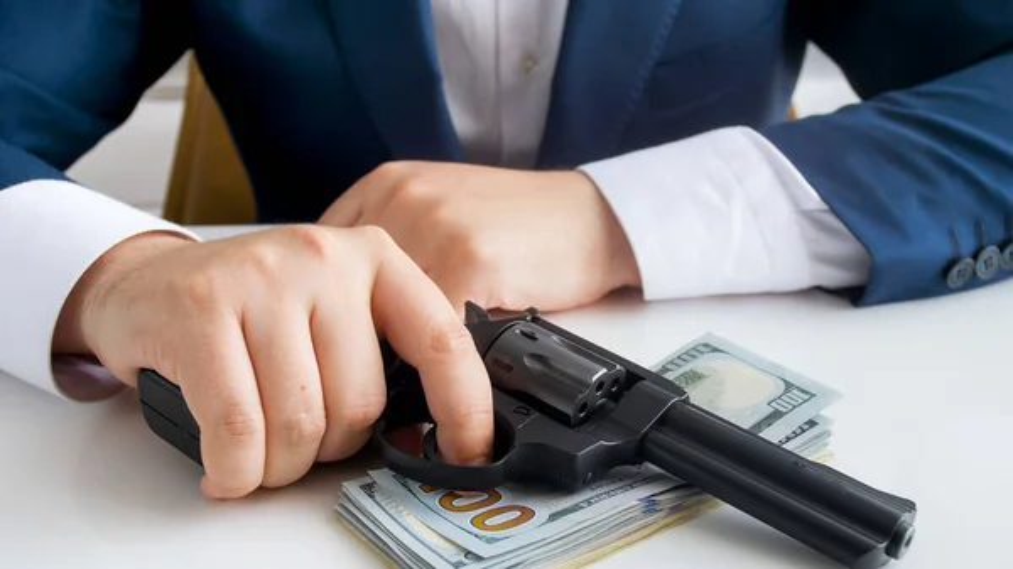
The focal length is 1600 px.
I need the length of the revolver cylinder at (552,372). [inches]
1.7

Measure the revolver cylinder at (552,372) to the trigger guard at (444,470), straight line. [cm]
4.9

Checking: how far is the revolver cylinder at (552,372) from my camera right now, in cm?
52.3

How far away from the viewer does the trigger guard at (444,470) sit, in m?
0.506

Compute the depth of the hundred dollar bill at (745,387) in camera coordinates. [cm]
56.8

